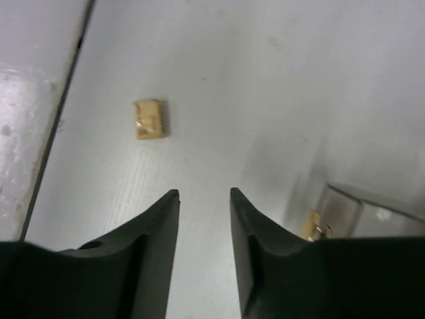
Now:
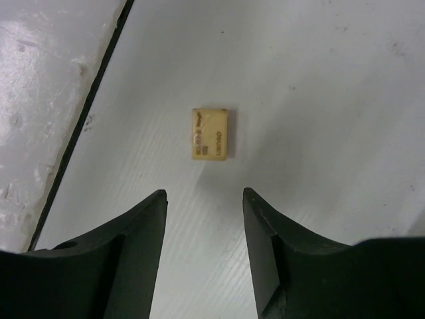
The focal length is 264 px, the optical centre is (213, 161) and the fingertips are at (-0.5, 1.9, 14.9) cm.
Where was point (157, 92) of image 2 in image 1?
[108, 94]
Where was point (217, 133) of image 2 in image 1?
[152, 117]
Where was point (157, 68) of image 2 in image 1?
[107, 77]
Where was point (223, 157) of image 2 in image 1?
[159, 135]
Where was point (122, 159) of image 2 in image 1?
[88, 149]
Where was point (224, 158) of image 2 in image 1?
[160, 136]
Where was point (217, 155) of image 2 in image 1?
[155, 134]
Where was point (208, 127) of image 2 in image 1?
[145, 114]
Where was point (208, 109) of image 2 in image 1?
[143, 100]
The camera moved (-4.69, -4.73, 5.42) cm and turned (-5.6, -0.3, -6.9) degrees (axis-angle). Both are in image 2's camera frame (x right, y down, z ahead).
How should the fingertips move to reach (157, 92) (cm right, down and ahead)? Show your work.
Match in image 1: (108, 94)
Lens distortion: small
Corrected for the turn = (108, 94) rotated by (5.6, 0.3, 6.9) degrees = (117, 53)
Shift in x = 117 - 157 = -40 px
Pixels from centre = 117 - 213 = -96 px
Depth = (focal length * move right - pixels from centre * move ahead) / shift = (264 * (-4.69) - (-96) * 5.42) / (-40) = (-1238.16 - (-520.32)) / (-40) = -717.84 / (-40) = 17.9 cm
Right of the camera = (x - centre x) * depth / focal length = (157 - 213) * 17.9 / 264 = -3.8 cm
Down from the camera = (y - centre y) * depth / focal length = (92 - 161) * 17.9 / 264 = -4.7 cm
Offset = (right, down, depth) - fingertips = (-3.8, -4.7, 17.9) - (-0.5, 1.9, 14.9) = (-3.3, -6.6, 3.0) cm
Between the fingers? no
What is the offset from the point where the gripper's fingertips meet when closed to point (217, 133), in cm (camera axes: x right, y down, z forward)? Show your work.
Match in image 1: (152, 117)
Lens distortion: small
Corrected for the turn = (152, 117) rotated by (5.6, 0.3, 6.9) degrees = (160, 83)
Shift in x = 160 - 217 = -57 px
Pixels from centre = 160 - 213 = -53 px
Depth = (focal length * move right - pixels from centre * move ahead) / shift = (264 * (-4.69) - (-53) * 5.42) / (-57) = (-1238.16 - (-287.26)) / (-57) = -950.9 / (-57) = 16.7 cm
Right of the camera = (x - centre x) * depth / focal length = (217 - 213) * 16.7 / 264 = 0.3 cm
Down from the camera = (y - centre y) * depth / focal length = (133 - 161) * 16.7 / 264 = -1.8 cm
Offset = (right, down, depth) - fingertips = (0.3, -1.8, 16.7) - (-0.5, 1.9, 14.9) = (0.8, -3.7, 1.8) cm
Between the fingers? no
